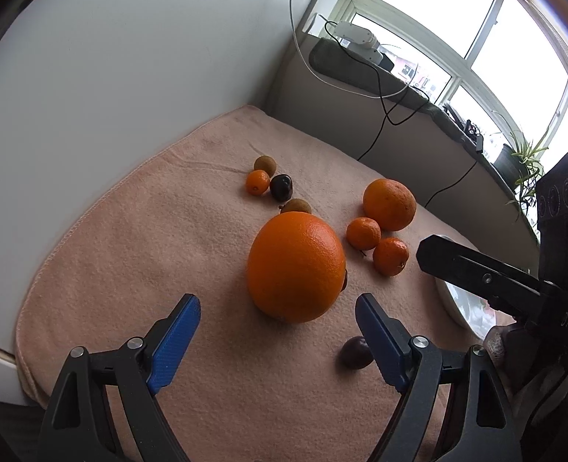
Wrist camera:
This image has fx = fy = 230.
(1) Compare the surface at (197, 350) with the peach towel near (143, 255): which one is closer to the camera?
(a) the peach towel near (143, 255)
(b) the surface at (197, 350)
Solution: b
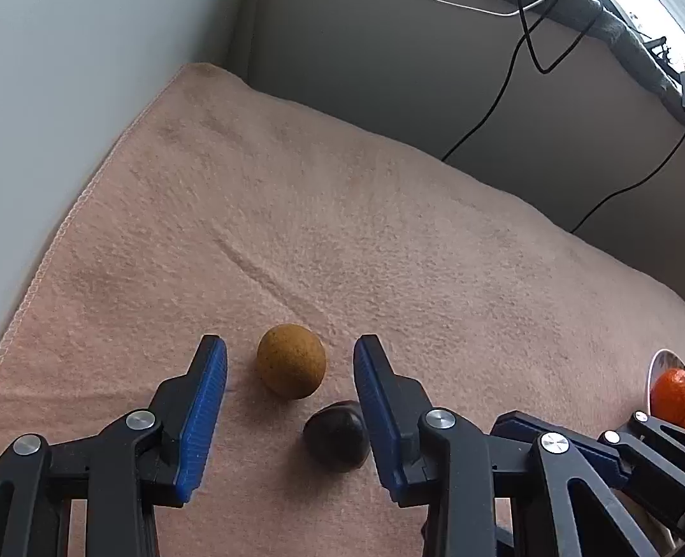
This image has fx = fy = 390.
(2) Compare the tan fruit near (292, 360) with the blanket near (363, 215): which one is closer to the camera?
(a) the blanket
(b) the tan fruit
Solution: b
